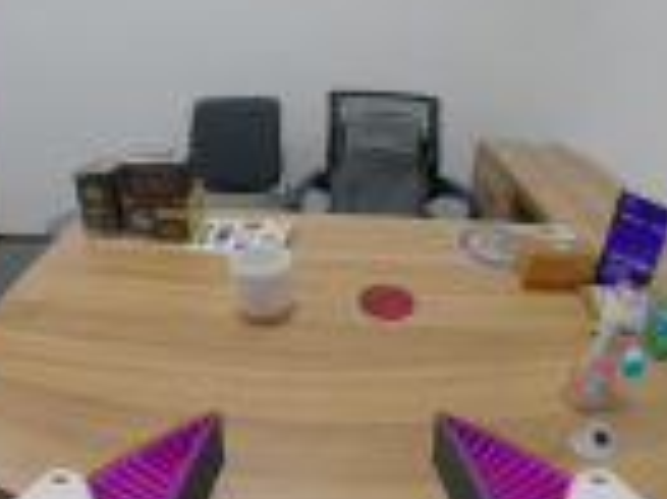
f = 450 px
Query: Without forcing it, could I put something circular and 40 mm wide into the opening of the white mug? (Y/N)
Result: Y
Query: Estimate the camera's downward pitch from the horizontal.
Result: About 30°
